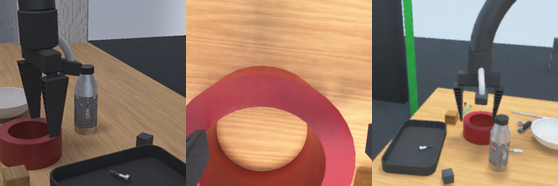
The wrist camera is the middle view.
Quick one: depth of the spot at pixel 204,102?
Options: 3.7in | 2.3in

3.7in

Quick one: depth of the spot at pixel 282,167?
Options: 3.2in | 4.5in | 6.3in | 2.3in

6.3in

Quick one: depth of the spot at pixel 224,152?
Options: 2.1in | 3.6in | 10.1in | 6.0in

6.0in

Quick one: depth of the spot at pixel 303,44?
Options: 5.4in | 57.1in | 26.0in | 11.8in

5.4in

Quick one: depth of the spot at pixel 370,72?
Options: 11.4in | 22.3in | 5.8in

5.8in

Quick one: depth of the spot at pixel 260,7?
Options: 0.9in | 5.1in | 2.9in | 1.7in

5.1in

